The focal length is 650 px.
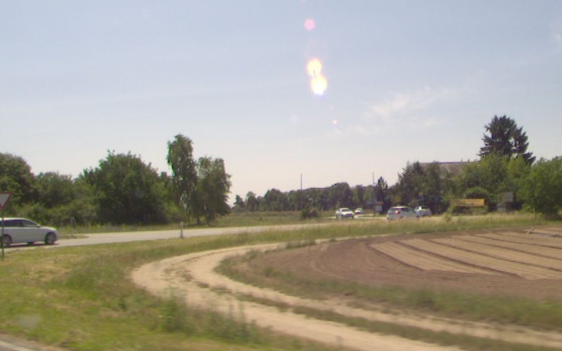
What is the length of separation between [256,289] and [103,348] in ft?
27.7

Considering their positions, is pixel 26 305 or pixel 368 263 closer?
pixel 26 305

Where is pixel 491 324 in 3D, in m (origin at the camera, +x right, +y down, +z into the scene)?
(3.50, 2.38, 10.39)

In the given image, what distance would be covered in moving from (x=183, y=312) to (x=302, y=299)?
16.3 feet

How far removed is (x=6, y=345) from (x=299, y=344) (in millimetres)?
3719

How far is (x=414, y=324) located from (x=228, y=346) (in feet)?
9.74

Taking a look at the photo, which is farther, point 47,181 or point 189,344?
point 47,181

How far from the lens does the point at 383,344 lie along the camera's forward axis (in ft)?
30.1

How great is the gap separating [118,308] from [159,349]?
5896mm

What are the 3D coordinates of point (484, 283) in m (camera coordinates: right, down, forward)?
(4.75, 2.40, 14.63)

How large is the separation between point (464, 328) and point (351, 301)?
4.62 metres

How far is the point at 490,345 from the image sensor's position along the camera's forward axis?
855cm

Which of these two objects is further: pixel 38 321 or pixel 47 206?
pixel 47 206

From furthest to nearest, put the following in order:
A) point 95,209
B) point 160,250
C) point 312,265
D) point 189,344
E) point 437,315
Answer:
point 95,209, point 160,250, point 312,265, point 437,315, point 189,344

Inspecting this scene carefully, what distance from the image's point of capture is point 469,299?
37.7ft

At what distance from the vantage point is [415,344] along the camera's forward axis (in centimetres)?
903

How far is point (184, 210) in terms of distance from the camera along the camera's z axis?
248 feet

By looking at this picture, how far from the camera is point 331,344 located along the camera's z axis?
9.19m

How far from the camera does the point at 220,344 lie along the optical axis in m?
8.61

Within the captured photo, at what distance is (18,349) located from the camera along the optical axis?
327 inches

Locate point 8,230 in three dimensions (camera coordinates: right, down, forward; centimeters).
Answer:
(-1389, 276, 3529)

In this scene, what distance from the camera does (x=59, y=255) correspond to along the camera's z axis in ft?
93.0

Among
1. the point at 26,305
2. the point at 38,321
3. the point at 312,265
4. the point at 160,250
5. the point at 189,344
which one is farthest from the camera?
the point at 160,250
